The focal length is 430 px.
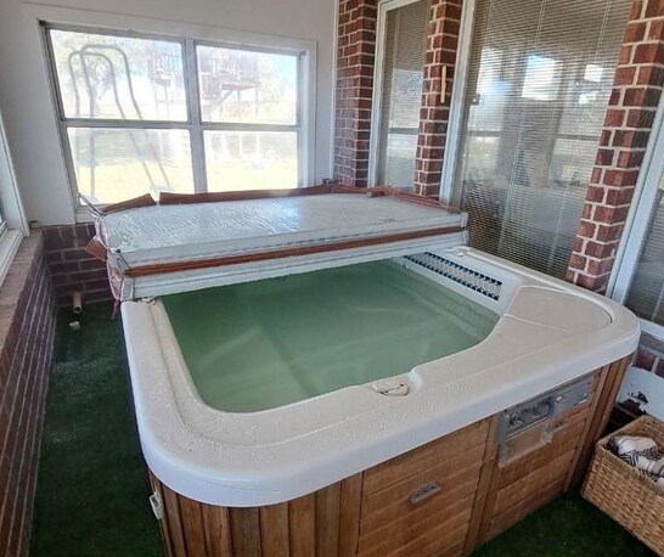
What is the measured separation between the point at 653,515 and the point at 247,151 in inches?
125

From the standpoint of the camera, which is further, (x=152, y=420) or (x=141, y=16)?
(x=141, y=16)

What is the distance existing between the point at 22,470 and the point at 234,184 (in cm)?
237

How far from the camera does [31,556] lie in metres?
1.39

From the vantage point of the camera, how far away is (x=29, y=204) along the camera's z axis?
2.80 metres

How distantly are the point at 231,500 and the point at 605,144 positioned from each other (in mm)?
1743

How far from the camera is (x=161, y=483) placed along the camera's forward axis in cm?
91

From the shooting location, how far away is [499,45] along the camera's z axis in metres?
2.19

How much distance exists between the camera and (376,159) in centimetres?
325

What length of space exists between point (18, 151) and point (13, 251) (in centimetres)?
73

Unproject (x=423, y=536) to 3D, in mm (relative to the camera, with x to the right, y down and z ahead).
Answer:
(254, 713, 1169)

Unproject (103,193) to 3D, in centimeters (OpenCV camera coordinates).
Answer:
(-154, -57, 303)

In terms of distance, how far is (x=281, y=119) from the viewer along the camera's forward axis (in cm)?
343

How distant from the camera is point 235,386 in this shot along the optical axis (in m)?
1.39

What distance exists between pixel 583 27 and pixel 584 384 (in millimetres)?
1498

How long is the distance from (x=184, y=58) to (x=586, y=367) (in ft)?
9.85

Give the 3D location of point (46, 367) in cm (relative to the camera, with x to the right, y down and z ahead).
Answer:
(-145, 46, 226)

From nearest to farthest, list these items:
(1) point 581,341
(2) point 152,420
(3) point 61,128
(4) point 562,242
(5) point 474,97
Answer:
(2) point 152,420 < (1) point 581,341 < (4) point 562,242 < (5) point 474,97 < (3) point 61,128

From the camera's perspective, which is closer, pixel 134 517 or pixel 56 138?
pixel 134 517

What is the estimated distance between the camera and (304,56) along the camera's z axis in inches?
131

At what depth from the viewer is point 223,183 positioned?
3.38m

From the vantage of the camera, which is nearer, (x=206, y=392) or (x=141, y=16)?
(x=206, y=392)

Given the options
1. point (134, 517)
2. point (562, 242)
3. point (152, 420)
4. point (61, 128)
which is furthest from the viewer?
point (61, 128)
